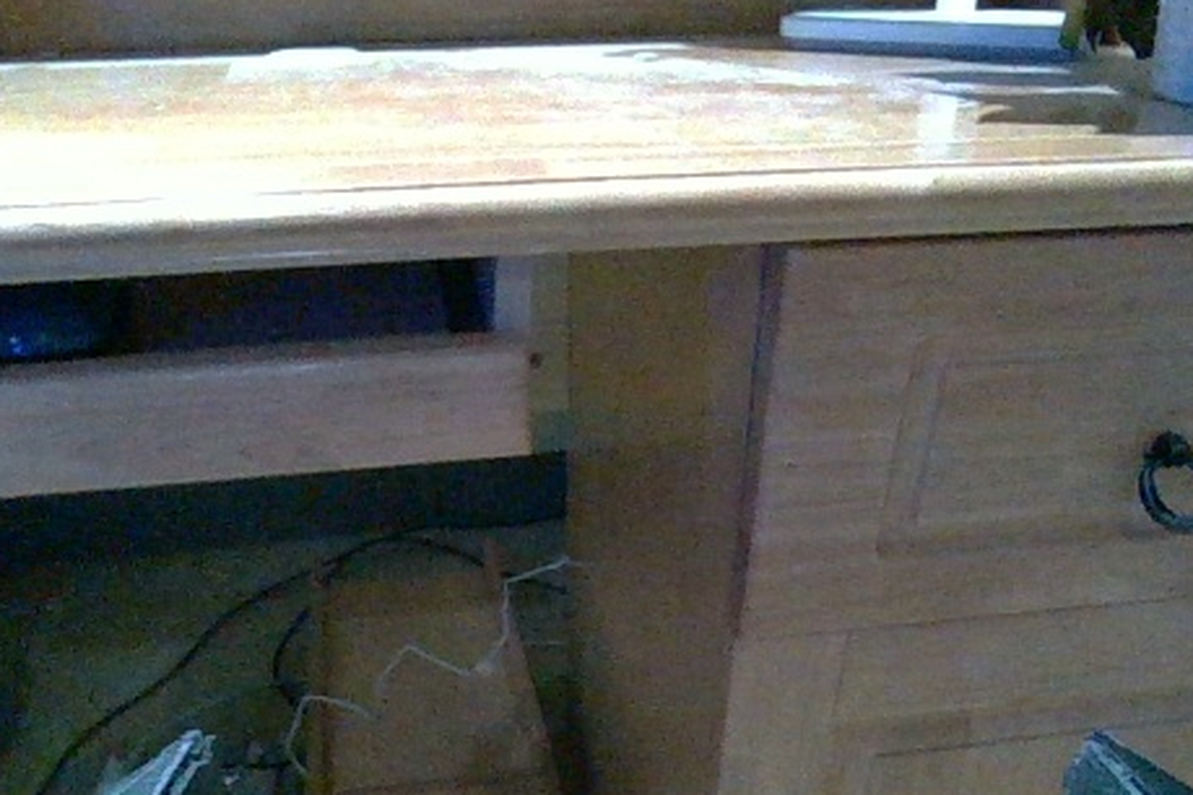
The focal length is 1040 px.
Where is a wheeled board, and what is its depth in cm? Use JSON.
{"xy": [424, 710], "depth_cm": 110.7}
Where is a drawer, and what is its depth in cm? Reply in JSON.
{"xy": [1072, 388], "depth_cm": 45.1}
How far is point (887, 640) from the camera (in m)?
0.518
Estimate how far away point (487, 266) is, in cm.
39.9
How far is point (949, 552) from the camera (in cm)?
49.2
